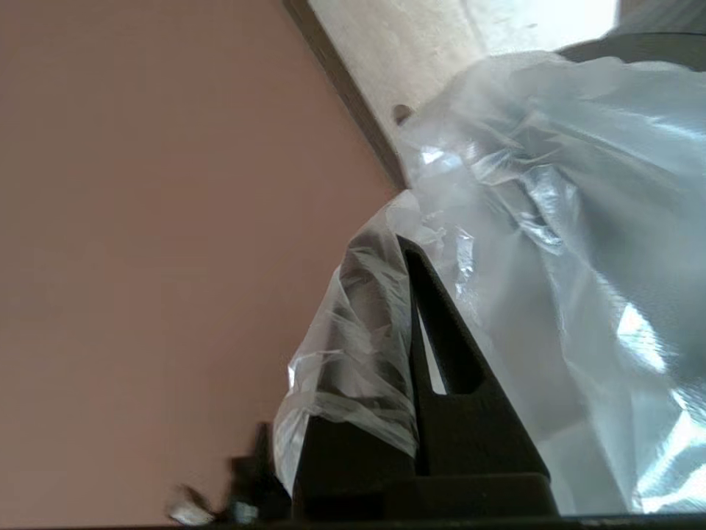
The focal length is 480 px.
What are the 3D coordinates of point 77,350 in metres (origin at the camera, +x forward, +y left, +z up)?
(0.696, 0.409, -0.127)

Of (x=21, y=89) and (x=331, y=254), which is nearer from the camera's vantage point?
(x=21, y=89)

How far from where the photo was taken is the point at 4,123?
2.071 ft

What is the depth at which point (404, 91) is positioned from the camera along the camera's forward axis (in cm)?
76.2

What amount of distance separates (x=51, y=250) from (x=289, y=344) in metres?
0.408

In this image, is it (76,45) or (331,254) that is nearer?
(76,45)

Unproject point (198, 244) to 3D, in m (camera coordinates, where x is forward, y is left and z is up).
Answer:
(0.768, 0.253, 0.034)

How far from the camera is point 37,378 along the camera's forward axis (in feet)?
2.223

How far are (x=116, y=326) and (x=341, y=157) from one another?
0.470 meters

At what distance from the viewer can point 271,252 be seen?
32.74 inches

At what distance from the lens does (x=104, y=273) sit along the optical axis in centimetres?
70.5

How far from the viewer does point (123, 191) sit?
707 mm

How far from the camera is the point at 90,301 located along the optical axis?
69.9 centimetres

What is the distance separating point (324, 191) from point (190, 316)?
0.318 meters

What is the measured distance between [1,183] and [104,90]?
0.190 meters

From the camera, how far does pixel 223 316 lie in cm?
80.2

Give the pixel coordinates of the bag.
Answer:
[613, 258]
